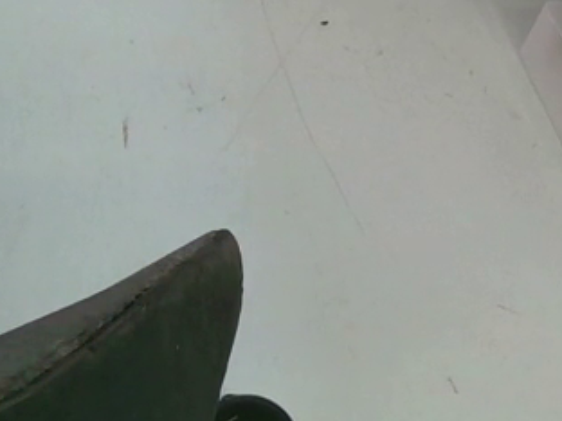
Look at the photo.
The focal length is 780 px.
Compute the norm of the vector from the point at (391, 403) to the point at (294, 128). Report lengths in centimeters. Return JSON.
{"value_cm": 19.8}

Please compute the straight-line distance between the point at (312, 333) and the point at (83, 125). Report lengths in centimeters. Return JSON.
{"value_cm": 19.1}

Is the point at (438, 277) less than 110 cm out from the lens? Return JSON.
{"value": true}

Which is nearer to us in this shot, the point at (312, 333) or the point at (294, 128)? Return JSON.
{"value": "point at (312, 333)"}

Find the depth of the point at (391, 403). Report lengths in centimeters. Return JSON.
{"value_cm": 43.3}

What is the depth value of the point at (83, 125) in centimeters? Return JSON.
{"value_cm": 50.8}

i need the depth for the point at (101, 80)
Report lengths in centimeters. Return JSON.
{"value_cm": 53.1}

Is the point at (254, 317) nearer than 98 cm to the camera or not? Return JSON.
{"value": true}

